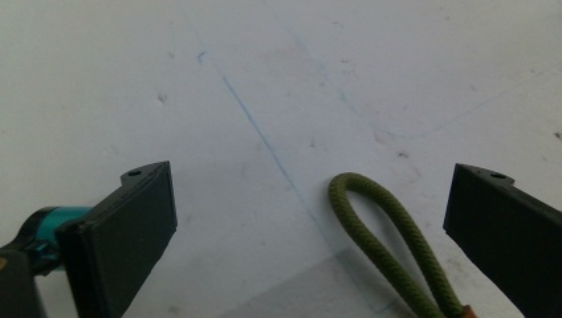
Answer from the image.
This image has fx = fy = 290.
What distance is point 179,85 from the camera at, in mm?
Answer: The camera is 143 millimeters from point 179,85.
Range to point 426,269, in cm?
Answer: Approximately 11.7 centimeters.
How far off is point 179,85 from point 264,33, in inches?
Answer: Straight line: 2.5 inches.
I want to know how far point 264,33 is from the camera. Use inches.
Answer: Somewhere near 6.8 inches.
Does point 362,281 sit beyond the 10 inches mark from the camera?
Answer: no
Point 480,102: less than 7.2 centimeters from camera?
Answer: no
